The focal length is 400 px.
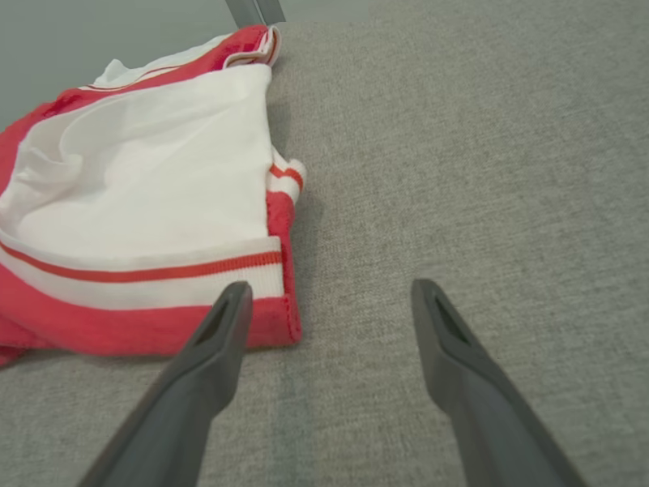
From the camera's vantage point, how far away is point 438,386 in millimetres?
85

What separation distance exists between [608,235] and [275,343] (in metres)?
0.10

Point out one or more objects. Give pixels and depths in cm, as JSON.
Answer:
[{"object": "garment", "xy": [121, 205], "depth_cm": 16.2}]

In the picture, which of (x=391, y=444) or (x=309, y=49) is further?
(x=309, y=49)

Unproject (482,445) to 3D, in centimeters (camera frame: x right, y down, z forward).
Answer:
(2.7, 3.4, 6.6)

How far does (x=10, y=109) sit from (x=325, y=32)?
634 mm

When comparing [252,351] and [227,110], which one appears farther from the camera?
[227,110]

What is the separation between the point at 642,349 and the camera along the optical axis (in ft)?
0.31

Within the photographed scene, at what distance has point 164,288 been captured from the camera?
12.4 cm

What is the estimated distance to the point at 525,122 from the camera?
14.8 cm

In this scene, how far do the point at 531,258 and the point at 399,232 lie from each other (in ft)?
0.13

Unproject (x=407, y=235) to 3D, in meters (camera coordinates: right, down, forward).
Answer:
(0.027, -0.002, 0.131)

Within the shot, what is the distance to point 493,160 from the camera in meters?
0.14

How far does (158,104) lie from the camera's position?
0.19 metres

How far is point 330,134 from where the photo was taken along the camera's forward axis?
0.17 meters

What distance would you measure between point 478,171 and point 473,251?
0.110 feet

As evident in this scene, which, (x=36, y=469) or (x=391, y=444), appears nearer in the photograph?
(x=391, y=444)

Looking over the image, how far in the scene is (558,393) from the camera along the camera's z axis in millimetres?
94
